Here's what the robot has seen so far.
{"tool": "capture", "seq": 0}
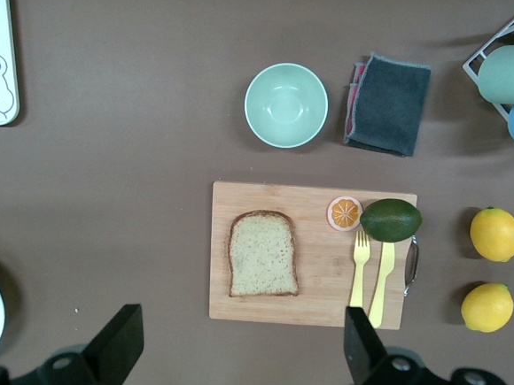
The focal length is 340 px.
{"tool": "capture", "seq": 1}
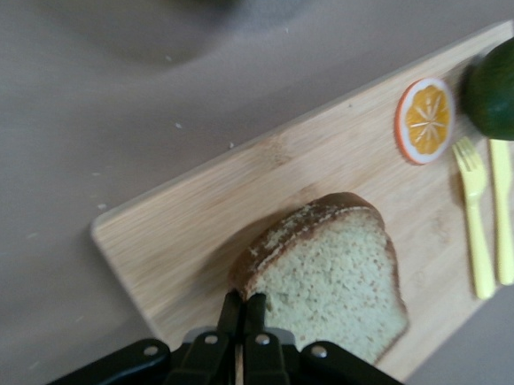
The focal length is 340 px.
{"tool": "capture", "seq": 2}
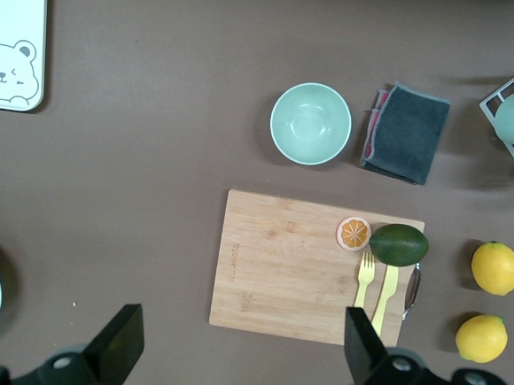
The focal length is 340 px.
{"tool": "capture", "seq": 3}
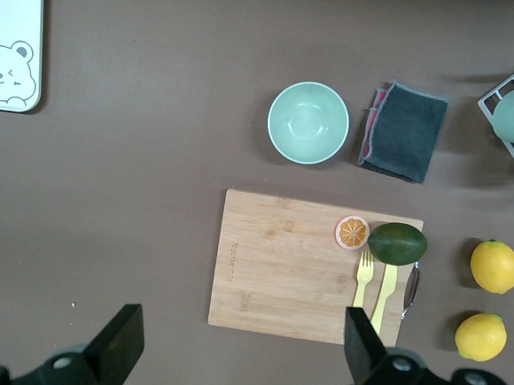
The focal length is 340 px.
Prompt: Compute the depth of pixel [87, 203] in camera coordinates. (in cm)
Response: 58.9 cm.

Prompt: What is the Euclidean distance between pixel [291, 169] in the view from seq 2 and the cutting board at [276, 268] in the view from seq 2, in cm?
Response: 16.8 cm.

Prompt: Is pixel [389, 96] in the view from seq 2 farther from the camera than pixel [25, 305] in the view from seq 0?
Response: Nope.

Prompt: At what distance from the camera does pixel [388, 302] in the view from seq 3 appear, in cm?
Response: 57.5 cm.

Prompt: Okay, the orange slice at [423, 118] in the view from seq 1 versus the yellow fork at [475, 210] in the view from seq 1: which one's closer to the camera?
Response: The orange slice.

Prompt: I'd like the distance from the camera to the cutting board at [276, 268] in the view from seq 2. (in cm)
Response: 57.6 cm.

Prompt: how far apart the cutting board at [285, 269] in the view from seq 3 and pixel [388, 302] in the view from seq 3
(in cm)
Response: 18.7 cm.

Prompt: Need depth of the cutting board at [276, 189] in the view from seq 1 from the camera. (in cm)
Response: 19.4 cm.

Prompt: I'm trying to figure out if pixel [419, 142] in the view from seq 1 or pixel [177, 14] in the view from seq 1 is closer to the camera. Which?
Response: Pixel [177, 14] in the view from seq 1.

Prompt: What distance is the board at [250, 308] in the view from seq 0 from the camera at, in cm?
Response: 58.8 cm.

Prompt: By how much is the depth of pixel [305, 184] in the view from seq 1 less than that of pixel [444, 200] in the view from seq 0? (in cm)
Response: 35.1 cm.

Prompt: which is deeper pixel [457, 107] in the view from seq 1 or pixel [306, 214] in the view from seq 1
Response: Pixel [457, 107] in the view from seq 1.

